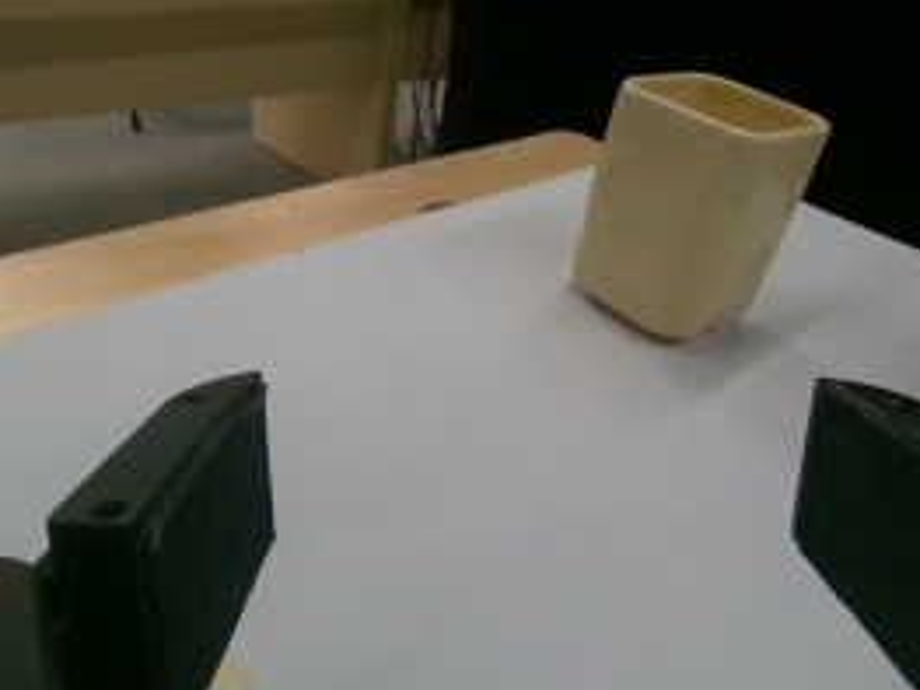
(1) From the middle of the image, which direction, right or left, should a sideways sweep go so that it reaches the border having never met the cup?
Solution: Left.
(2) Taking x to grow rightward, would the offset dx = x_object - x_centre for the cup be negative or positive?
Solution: Positive.
